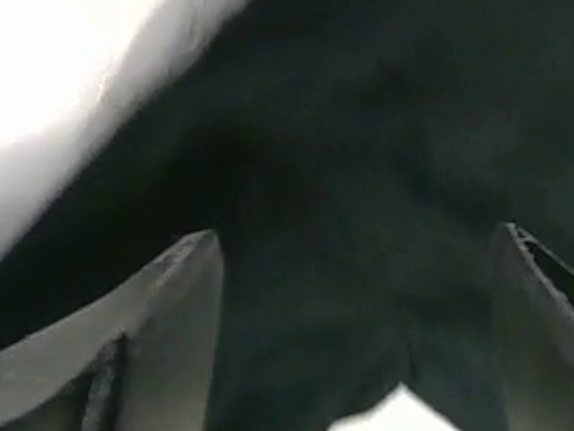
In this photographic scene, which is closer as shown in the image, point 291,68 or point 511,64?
point 291,68

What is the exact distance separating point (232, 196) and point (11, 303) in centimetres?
5.9

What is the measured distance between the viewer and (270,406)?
0.266 m

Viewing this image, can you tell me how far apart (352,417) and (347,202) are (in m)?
0.094

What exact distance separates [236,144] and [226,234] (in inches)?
1.10

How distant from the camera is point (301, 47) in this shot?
19.7 centimetres

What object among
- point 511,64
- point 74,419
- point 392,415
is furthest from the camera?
point 392,415

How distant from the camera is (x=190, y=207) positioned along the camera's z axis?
8.35 inches

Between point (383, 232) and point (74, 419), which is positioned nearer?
point (74, 419)

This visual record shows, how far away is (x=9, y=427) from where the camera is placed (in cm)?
7.0

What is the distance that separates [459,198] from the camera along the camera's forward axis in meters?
0.247

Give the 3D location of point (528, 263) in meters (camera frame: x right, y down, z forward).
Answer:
(0.036, 0.007, 0.120)

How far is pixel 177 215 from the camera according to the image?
212mm

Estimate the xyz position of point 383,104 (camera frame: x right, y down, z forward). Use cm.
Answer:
(2.6, -3.0, 21.6)

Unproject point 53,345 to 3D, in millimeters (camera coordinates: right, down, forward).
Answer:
(-26, 14, 96)

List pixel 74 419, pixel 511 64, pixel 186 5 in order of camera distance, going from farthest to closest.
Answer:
pixel 511 64 > pixel 186 5 > pixel 74 419

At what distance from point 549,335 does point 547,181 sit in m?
0.169

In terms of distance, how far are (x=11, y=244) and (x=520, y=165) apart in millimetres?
148

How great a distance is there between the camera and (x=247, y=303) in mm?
238

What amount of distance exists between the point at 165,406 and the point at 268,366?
14.5 cm

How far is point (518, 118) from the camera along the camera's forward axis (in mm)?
240

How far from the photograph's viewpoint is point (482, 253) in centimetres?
26.4
